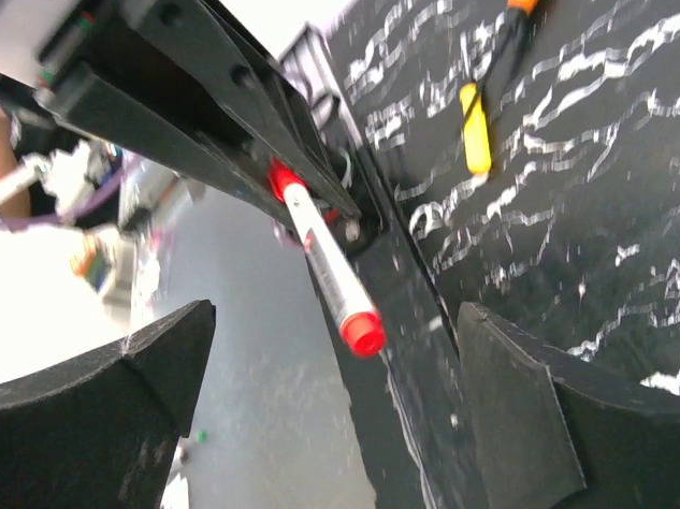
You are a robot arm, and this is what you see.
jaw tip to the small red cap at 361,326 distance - 3 centimeters
